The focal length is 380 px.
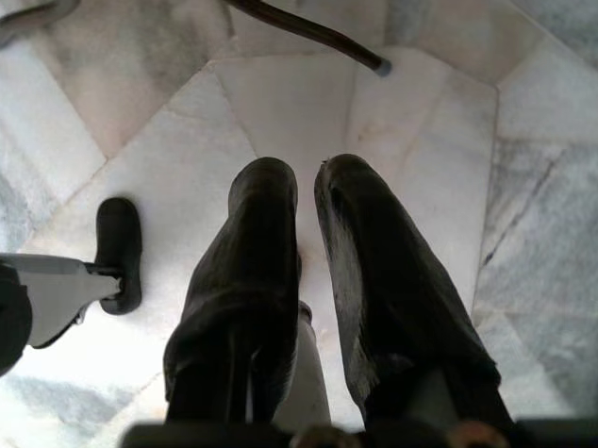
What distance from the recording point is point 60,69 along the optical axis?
0.615 m

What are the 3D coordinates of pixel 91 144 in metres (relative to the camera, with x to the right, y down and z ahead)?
(-0.347, -0.133, 0.625)

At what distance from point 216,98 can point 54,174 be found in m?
0.305

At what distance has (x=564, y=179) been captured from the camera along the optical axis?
63.4cm

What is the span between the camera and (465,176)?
63.5 centimetres

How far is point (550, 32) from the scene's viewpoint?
0.613 m

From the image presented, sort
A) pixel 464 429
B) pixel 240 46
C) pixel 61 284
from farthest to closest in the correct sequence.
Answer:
pixel 240 46, pixel 61 284, pixel 464 429

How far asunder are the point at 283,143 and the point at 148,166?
22.9cm

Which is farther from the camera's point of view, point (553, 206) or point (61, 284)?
point (553, 206)

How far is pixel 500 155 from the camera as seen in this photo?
0.632m

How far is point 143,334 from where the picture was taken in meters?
0.650

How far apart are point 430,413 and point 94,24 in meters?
0.737

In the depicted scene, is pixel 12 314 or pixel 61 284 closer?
pixel 12 314

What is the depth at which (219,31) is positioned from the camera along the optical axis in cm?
60.6

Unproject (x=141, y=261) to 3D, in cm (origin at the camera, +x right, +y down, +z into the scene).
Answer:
(-27.0, 6.4, 64.1)

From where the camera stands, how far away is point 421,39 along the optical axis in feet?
2.006

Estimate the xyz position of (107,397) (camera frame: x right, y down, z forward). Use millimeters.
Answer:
(-338, 307, 664)

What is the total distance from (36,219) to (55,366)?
0.861ft

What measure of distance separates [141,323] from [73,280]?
23.3 cm

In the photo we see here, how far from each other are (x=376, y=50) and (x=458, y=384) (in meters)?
0.626

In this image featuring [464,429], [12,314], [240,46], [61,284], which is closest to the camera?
[464,429]

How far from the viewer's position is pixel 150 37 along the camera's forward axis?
0.609 meters

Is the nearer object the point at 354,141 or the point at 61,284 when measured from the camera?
the point at 61,284
